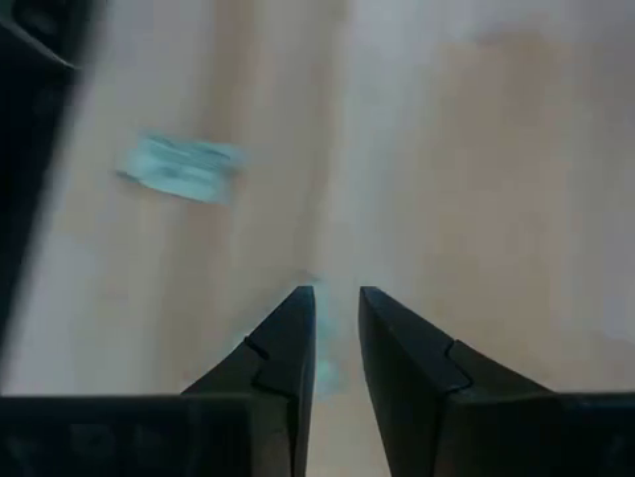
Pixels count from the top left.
How much jaw opening does the pale green packet at 188,170 require? Roughly is fine. Write numbers in words. twenty-five millimetres
Need depth of the pale green packet at 188,170 from the camera. Roughly is fine. Write numbers in words. one hundred ninety-six millimetres
